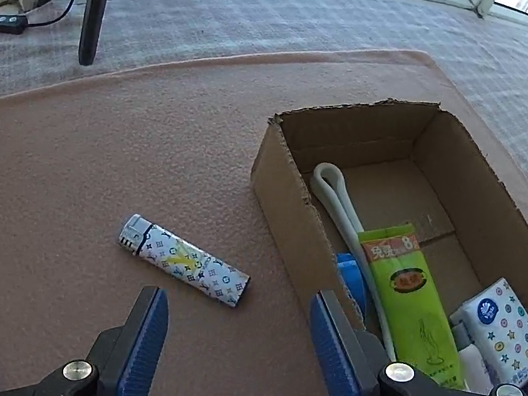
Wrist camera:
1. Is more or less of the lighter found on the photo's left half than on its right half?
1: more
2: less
1
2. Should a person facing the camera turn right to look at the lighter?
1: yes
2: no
1
